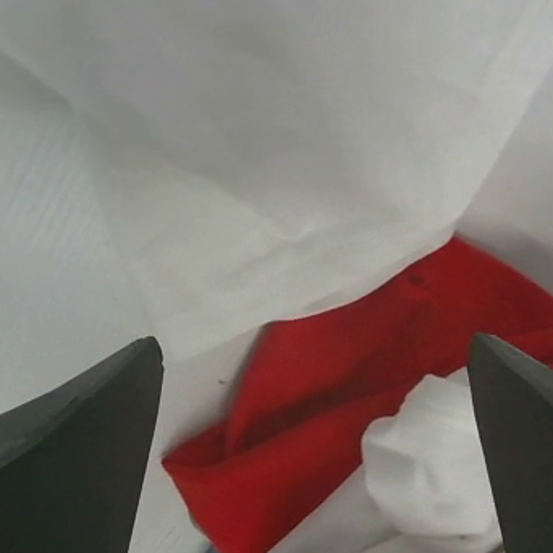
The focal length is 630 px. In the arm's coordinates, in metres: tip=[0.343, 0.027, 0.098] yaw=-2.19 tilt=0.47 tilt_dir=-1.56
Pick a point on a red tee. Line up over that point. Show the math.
Red tee: at (447, 319)
Where the gripper would land: (220, 197)
Gap right in the image ≈ 0.082 m
Gap up in the image ≈ -0.060 m
Image right, in the arm's axes = (cos(yaw), sin(yaw)) = (cos(-2.19), sin(-2.19)) = (-0.580, -0.814)
Image up, in the arm's axes = (-sin(yaw), cos(yaw)) = (0.814, -0.580)
Move = gap right × image right + gap up × image up = 0.082 × (-0.580, -0.814) + (-0.060) × (0.814, -0.580) = (-0.096, -0.032) m
Goal = tip + move = (0.343, 0.027) + (-0.096, -0.032) = (0.247, -0.005) m
Length of the move = √((-0.096)² + (-0.032)²) = 0.101 m
Lined up already (within 0.02 m)? 0.101 ≥ 0.02, so no
